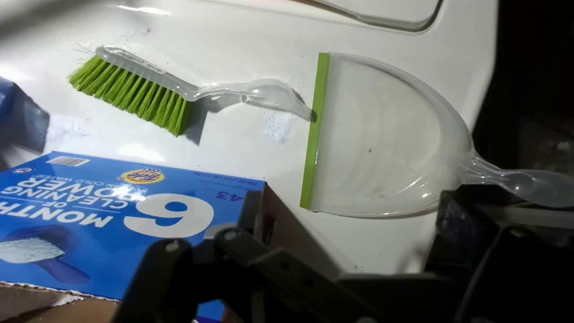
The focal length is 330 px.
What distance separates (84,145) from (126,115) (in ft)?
0.256

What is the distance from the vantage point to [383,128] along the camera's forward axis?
41.2 cm

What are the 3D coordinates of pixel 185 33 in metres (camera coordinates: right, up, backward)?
(-0.124, 0.156, -0.395)

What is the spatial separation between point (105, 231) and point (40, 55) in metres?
0.272

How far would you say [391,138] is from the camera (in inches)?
16.37

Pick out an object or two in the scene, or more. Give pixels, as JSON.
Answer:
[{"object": "clear dustpan", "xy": [381, 134]}]

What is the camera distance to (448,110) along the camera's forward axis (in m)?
0.398

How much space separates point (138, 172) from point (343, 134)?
0.264 metres

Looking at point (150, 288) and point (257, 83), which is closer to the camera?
point (150, 288)

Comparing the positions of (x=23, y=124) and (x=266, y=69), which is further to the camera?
(x=23, y=124)

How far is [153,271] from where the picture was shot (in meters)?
0.098

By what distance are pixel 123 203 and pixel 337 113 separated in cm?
26.2

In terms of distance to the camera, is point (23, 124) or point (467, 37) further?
point (23, 124)

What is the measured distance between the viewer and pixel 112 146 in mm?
446

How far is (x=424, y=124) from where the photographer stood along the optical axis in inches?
16.06

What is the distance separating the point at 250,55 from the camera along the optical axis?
1.296 feet

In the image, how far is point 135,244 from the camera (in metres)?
0.282

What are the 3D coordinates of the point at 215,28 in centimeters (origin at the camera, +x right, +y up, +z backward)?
(-8.9, 16.1, -39.2)
